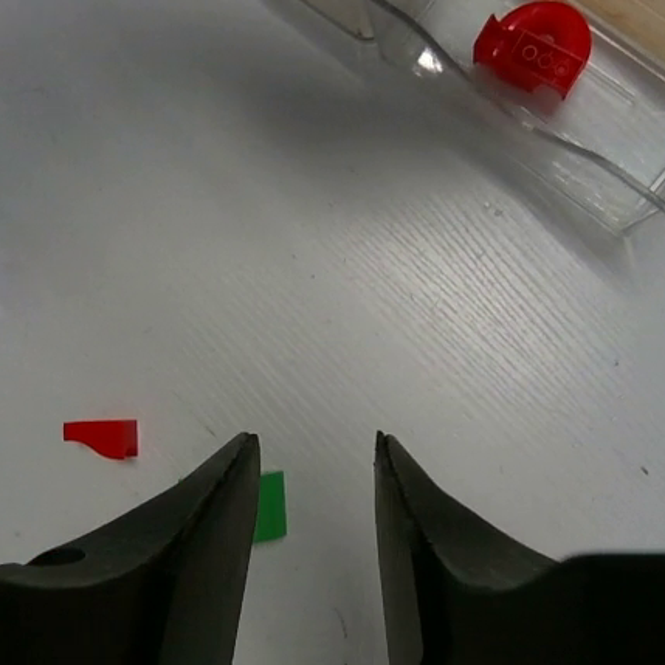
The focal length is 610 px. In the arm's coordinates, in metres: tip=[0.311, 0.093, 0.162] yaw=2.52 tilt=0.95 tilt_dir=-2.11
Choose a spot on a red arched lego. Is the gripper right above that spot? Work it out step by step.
Red arched lego: pixel (538, 47)
Where the gripper would land: (361, 431)
Offset right in the picture ≈ 0.080 m
Offset up in the picture ≈ 0.172 m
Picture right, in the arm's axes = (cos(yaw), sin(yaw)) = (cos(2.52), sin(2.52)) = (-0.813, 0.582)
Picture up, in the arm's axes = (-sin(yaw), cos(yaw)) = (-0.582, -0.813)
Move = offset right × picture right + offset up × picture up = 0.080 × (-0.813, 0.582) + 0.172 × (-0.582, -0.813) = (-0.165, -0.093) m
Target = tip + move = (0.311, 0.093) + (-0.165, -0.093) = (0.146, 0.000) m
Length of the move = √((-0.165)² + (-0.093)²) = 0.189 m
Lined up (within 0.02 m)? 0.189 ≥ 0.02, so no
